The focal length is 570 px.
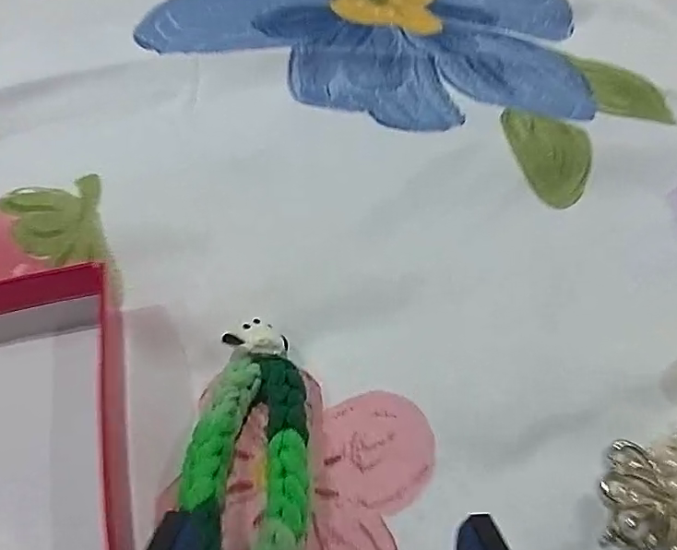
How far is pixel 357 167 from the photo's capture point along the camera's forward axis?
0.234 meters

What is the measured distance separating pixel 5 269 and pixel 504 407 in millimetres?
186

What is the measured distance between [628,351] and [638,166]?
0.129m

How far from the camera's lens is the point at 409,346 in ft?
0.614

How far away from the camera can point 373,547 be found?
0.146 m

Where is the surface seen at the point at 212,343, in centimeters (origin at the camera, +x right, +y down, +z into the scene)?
(-4.1, 2.2, 18.4)

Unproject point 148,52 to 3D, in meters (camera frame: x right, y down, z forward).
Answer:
(-0.095, -0.118, 0.268)

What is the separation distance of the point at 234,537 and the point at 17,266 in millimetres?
129

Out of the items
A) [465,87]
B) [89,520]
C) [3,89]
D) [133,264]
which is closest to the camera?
[89,520]

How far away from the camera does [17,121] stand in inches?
9.15

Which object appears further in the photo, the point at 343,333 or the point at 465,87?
the point at 465,87

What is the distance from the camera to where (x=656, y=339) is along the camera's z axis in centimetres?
20.3

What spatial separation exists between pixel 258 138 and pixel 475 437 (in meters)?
0.150

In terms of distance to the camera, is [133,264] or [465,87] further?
[465,87]

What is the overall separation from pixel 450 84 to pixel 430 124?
0.152 feet

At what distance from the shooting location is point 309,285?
0.650ft

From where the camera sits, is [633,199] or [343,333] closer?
[343,333]

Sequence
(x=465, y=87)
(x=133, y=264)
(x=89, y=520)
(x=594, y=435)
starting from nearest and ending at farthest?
(x=89, y=520) → (x=594, y=435) → (x=133, y=264) → (x=465, y=87)

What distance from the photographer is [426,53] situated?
30.1 centimetres

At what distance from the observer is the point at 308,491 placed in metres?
0.149

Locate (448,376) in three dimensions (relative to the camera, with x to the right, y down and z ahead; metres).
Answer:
(0.036, 0.032, 0.182)

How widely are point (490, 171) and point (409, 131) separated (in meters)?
0.040

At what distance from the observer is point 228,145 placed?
234 mm
